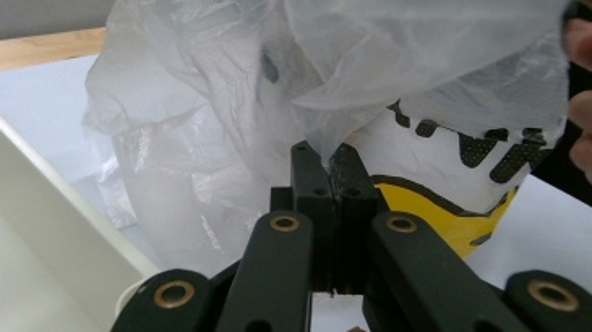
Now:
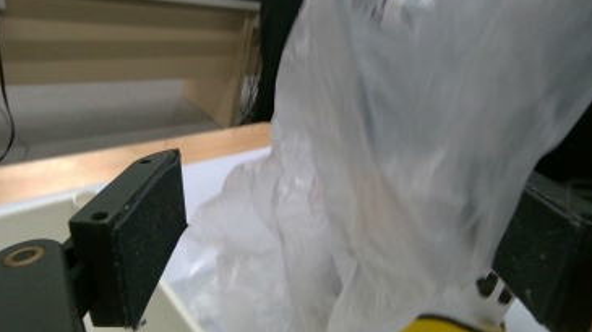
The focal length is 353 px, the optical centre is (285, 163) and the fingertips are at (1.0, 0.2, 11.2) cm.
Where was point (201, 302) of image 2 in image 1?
[122, 204]
